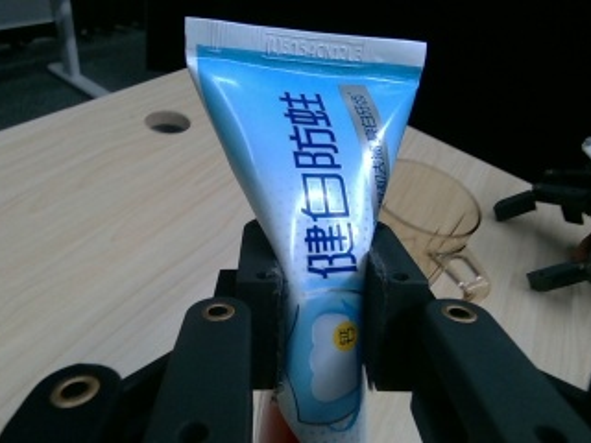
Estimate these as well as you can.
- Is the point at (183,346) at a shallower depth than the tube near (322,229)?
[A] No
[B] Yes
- B
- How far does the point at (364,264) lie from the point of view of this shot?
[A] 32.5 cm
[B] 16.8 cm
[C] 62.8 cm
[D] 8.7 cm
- D
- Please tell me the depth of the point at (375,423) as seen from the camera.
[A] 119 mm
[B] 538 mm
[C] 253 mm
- C
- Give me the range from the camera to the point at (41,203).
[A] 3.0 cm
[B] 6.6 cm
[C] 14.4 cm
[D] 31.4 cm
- D
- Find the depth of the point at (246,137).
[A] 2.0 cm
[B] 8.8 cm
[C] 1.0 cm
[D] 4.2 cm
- B
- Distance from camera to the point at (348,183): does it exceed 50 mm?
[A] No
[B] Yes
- B
